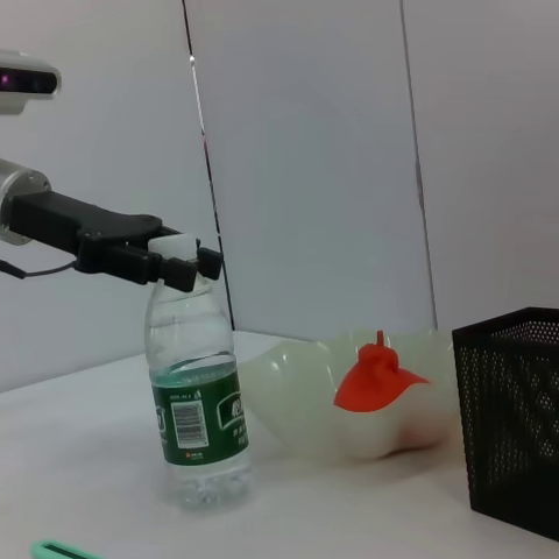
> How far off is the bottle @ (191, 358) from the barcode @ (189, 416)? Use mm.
Roughly 37 millimetres
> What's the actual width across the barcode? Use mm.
Roughly 20 millimetres
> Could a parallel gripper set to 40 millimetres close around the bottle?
No
